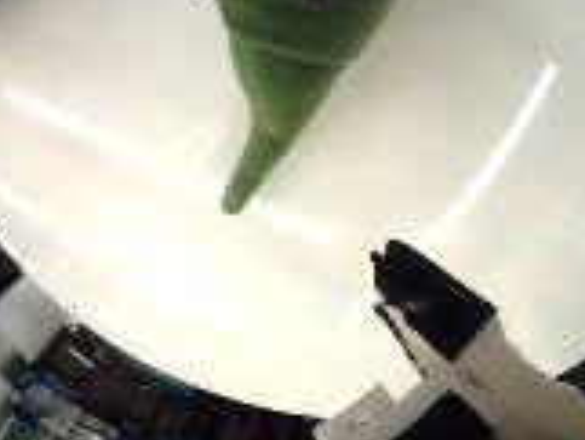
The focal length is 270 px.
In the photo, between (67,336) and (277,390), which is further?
(67,336)

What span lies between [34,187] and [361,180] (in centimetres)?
23.2

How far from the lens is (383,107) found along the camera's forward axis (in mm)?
106

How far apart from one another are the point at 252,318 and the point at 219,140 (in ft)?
0.411

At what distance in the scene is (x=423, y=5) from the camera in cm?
8.2

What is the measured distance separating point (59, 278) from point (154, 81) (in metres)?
0.226

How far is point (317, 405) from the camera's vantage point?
0.254 metres

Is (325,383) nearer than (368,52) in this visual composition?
No

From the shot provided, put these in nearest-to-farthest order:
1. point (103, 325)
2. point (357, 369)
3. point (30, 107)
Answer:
point (30, 107), point (357, 369), point (103, 325)

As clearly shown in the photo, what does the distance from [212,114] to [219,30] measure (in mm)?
38

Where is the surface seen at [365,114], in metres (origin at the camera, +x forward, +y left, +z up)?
(0.108, -0.032, 0.044)

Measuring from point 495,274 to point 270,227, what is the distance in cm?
13.9

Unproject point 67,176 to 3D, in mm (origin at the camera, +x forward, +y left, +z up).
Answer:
(145, 150, 25)

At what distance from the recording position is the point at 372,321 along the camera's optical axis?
17.4 cm

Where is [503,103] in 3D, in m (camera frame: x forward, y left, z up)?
(0.097, -0.096, 0.048)

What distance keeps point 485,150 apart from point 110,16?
7.58 inches

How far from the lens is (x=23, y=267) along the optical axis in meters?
0.216

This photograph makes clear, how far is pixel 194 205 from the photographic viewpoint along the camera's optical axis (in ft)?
0.470

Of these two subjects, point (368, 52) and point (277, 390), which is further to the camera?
point (277, 390)

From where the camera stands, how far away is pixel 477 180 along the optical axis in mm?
118

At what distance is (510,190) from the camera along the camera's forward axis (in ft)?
0.387

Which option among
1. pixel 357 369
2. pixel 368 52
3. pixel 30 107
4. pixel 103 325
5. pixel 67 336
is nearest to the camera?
pixel 368 52

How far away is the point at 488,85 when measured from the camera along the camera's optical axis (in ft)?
0.311
